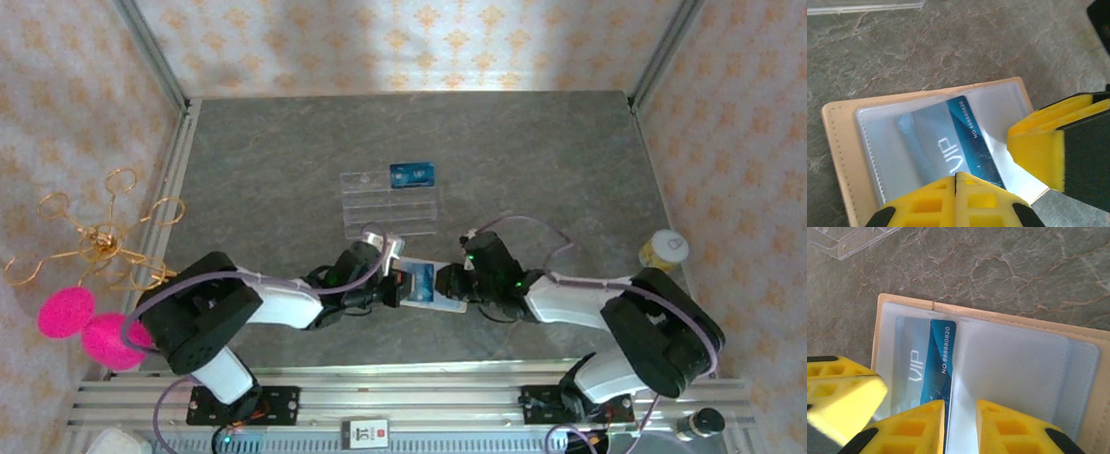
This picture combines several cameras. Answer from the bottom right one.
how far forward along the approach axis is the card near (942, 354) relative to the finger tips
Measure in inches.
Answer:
~1.0in.
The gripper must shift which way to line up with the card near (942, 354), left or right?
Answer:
Left.
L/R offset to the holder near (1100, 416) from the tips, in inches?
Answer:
Right by 2.2in.
